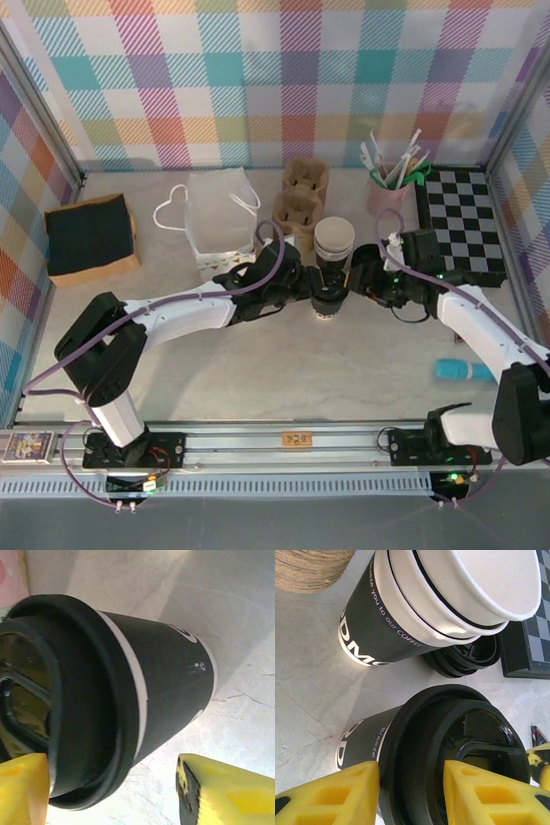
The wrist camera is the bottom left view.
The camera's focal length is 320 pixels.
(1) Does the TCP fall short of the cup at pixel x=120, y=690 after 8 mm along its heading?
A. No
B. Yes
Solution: B. Yes
